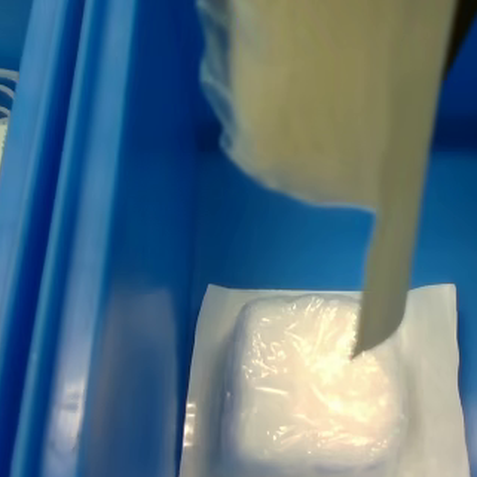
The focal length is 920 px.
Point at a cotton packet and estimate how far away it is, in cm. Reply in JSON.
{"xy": [283, 410], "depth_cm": 24.9}
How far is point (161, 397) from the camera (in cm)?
24.6
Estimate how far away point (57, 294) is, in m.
0.184
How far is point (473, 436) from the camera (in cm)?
27.2
